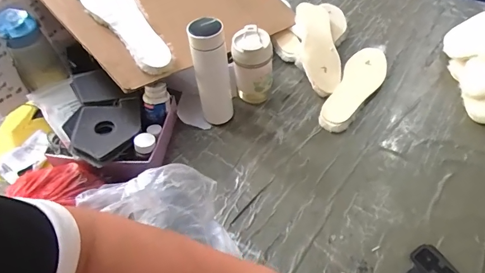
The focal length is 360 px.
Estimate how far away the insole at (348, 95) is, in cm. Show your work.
Endpoints: (378, 48), (331, 132)
Physical span: about 21.5 cm
Span in the image = sqrt((378 - 331)^2 + (132 - 48)^2) = 96 px
Depth = focal length * physical span / span in the image = 360 * 21.5 / 96 = 80.6 cm
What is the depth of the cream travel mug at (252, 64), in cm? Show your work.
Endpoints: (247, 24), (260, 103)
Physical span: about 17.2 cm
Span in the image = sqrt((260 - 247)^2 + (103 - 24)^2) = 80 px
Depth = focal length * physical span / span in the image = 360 * 17.2 / 80 = 77.4 cm
